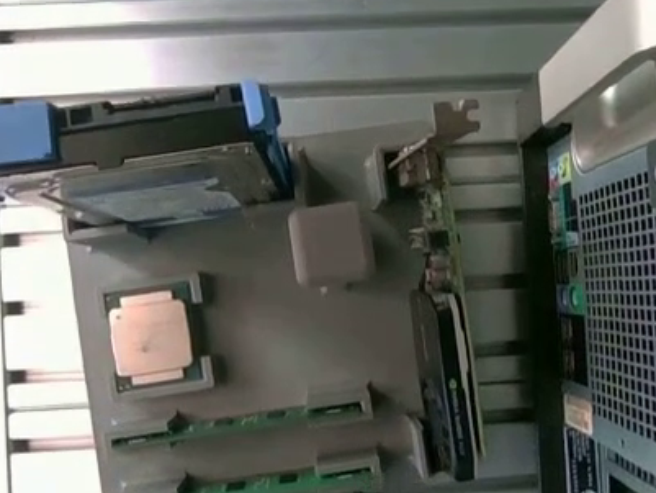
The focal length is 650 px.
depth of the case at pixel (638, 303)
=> 0.264 metres
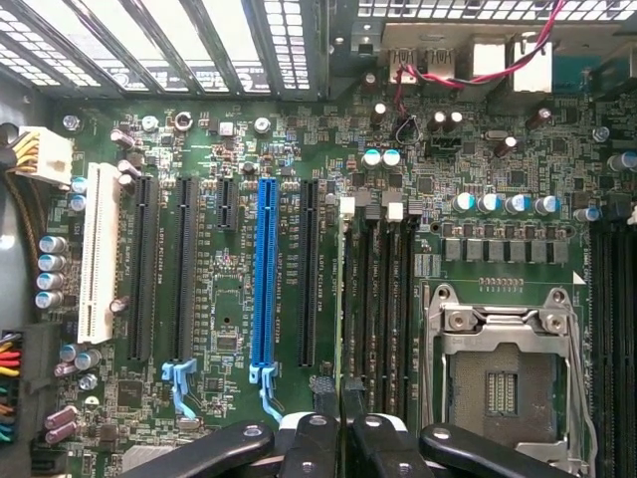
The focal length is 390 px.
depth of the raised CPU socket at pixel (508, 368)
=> 0.188 metres
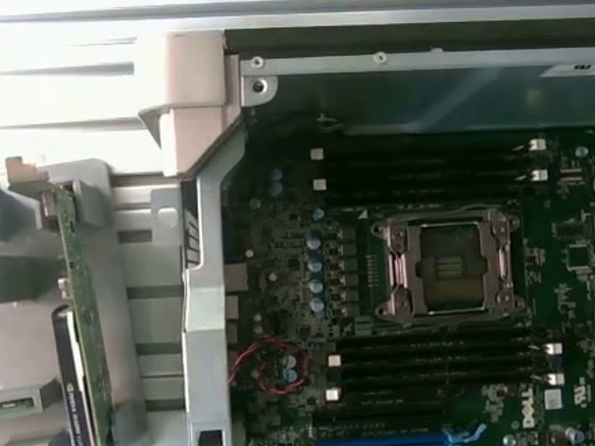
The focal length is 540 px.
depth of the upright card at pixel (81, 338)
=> 0.284 metres
